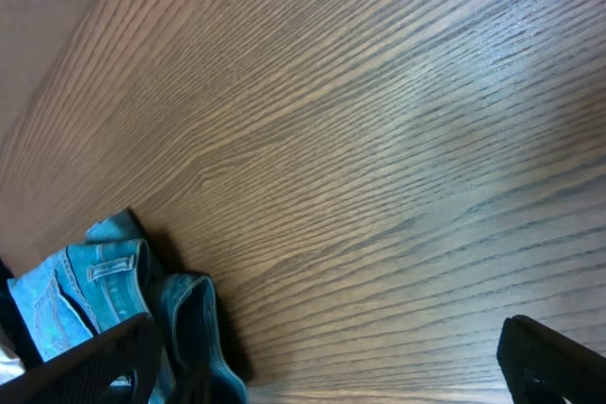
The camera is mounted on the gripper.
How far across, left or right, is the jeans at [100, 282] from the jaws? No need to be exact. Don't use digits. Left by twenty centimetres
Camera distance of the jeans? No need to be exact. Don't use digits. Thirty-two centimetres
